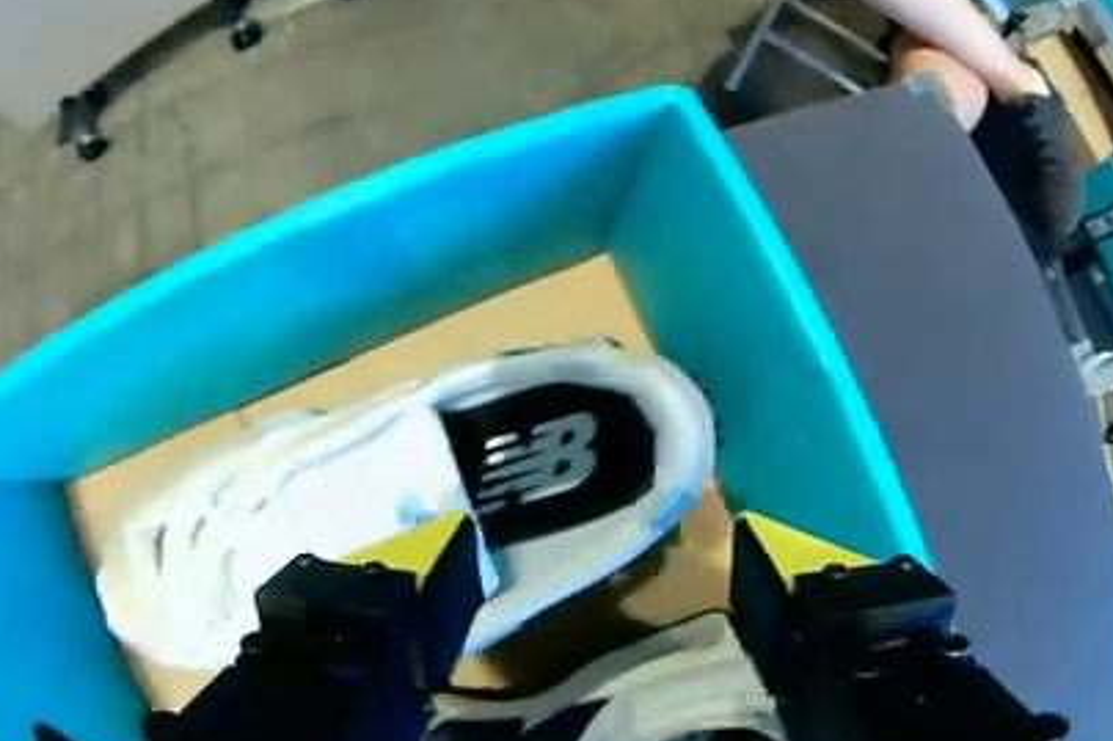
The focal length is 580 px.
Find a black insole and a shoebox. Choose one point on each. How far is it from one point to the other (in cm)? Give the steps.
Black insole: pixel (555, 455), depth ≈ 17.5 cm
Shoebox: pixel (629, 185), depth ≈ 22.8 cm
Difference across the image ≈ 9.7 cm
Depth difference = 22.8 − 17.5 = 5.3 cm
Straight-line distance = √(difference across the image² + depth difference²) = √(9.7² + 5.3²) = 11.1 cm
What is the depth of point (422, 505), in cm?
16.3
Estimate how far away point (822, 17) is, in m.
1.422
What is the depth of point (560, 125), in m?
0.166
